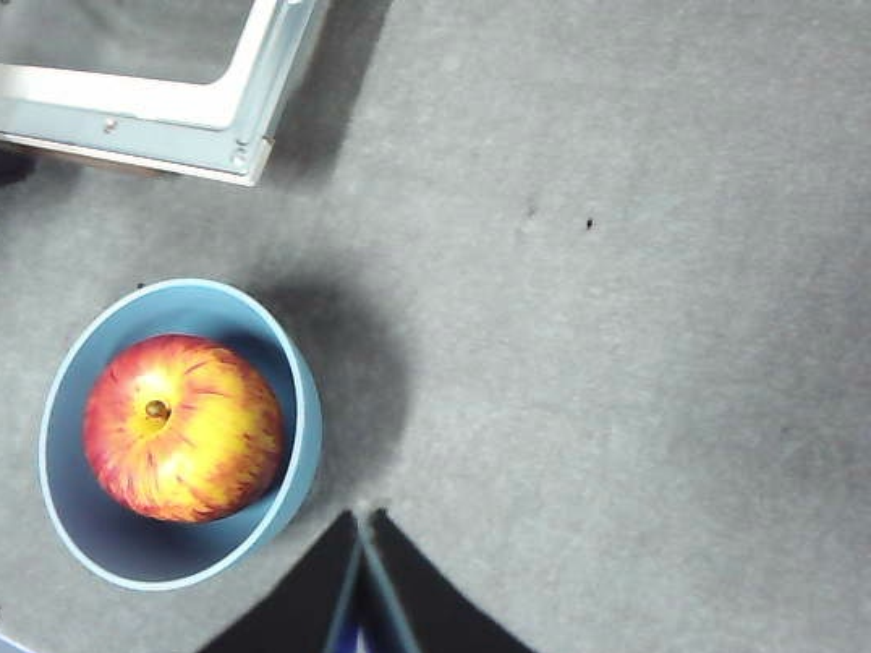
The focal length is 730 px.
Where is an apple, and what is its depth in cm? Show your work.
Position in the image: (182, 417)
Opposite edges: (83, 428), (282, 428)
Apparent size = 282 - 83 = 199 px
Actual size: about 7.6 cm
Depth = focal length * actual size / apparent size = 730 * 7.6 / 199 = 27.9 cm
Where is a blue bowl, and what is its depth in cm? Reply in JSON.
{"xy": [135, 551], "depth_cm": 29.5}
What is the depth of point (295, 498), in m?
0.274
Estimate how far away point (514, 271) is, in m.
0.302
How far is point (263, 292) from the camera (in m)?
0.347
